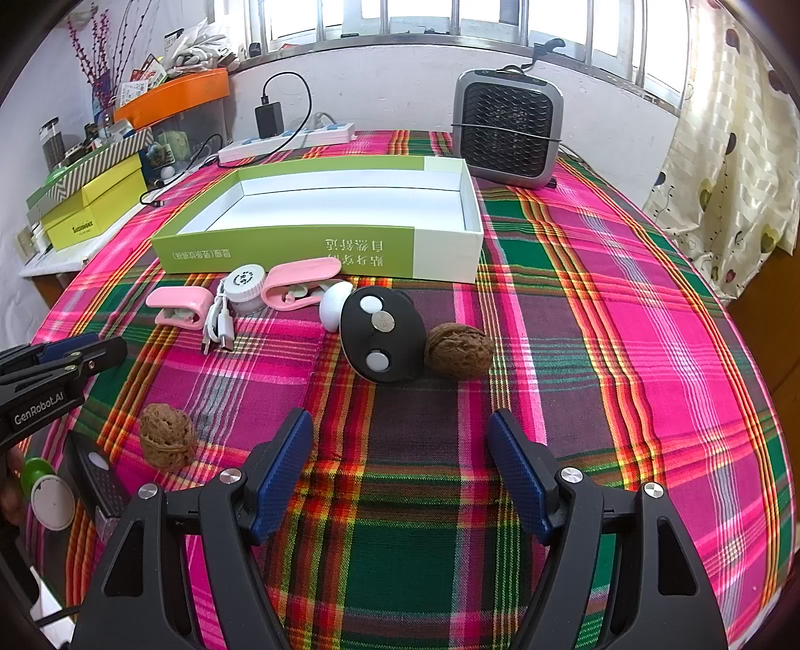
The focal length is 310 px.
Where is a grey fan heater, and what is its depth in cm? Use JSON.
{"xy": [506, 113], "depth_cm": 23.6}
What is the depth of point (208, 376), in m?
0.14
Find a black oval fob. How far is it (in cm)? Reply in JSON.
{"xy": [381, 330], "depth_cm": 12.6}
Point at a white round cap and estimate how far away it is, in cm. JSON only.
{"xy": [243, 285], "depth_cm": 15.6}
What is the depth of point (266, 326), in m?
0.16
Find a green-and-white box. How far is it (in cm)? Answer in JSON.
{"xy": [390, 215], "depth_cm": 23.6}
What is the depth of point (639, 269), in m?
0.20
